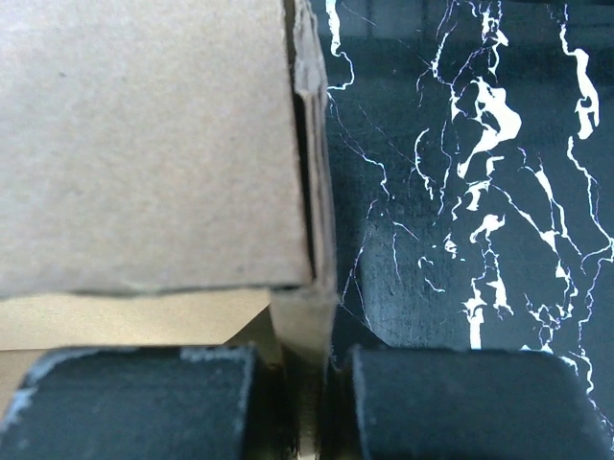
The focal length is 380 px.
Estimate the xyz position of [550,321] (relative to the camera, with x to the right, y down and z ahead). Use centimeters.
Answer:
(13.4, 4.9, 20.8)

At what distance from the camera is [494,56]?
0.703ft

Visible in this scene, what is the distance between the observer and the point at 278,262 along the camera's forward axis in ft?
0.164

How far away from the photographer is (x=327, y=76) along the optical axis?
0.213m

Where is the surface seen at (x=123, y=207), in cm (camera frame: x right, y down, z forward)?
(-2.7, -0.4, 5.3)

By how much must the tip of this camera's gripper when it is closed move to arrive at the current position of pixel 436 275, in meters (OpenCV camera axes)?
(0.072, 0.004, 0.060)

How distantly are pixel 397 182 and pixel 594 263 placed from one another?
120mm

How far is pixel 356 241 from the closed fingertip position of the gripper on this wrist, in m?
0.068

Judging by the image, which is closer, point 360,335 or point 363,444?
point 363,444

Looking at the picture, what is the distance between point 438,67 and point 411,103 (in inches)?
1.05

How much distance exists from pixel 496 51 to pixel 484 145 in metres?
0.056

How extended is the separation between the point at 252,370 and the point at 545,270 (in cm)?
22.0

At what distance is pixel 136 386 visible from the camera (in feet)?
0.104

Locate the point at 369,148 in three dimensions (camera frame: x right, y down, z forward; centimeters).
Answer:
(3.3, -4.9, 21.2)

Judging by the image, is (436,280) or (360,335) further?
(436,280)

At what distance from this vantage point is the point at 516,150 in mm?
212

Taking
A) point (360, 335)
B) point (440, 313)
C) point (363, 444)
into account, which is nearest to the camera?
point (363, 444)

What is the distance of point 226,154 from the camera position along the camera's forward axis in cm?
5.6

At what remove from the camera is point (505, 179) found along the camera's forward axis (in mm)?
211

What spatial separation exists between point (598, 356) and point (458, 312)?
3.24 inches

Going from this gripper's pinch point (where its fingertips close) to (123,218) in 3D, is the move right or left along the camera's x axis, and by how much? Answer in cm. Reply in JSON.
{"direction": "left", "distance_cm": 2.5}

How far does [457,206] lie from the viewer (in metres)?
0.211

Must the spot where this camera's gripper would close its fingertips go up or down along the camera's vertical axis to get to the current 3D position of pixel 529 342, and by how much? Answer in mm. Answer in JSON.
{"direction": "down", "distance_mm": 41}

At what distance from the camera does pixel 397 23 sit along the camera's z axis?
8.46 inches

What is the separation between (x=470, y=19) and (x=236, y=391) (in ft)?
0.817

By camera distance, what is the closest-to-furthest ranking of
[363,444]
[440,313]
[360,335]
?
[363,444] < [360,335] < [440,313]

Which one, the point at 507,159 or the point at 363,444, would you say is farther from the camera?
the point at 507,159
